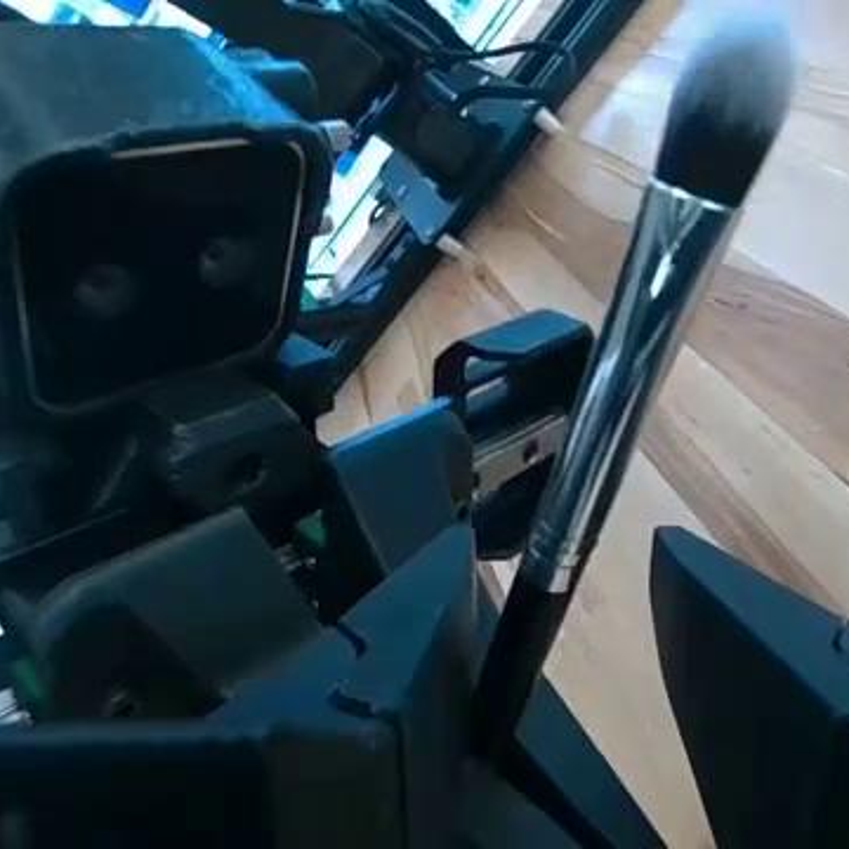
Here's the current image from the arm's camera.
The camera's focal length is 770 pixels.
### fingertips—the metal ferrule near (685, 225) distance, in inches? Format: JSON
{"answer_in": 2.3}

